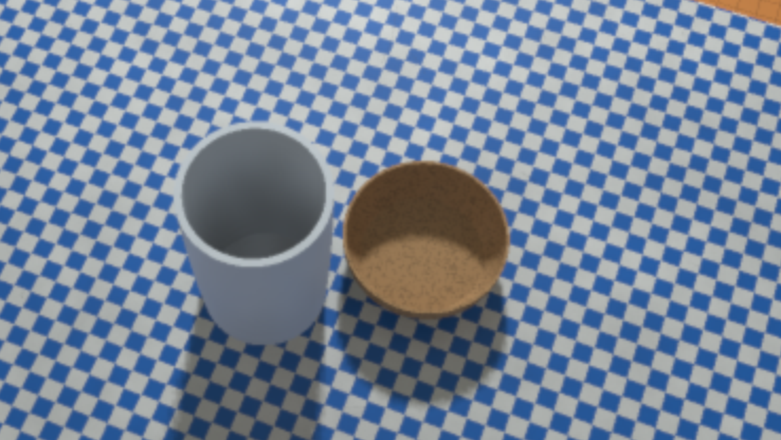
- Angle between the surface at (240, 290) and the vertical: 1 degree
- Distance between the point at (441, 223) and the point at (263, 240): 10.4 centimeters
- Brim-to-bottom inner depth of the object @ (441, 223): 2.7 centimeters
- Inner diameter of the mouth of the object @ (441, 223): 8.9 centimeters
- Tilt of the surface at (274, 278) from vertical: 0 degrees
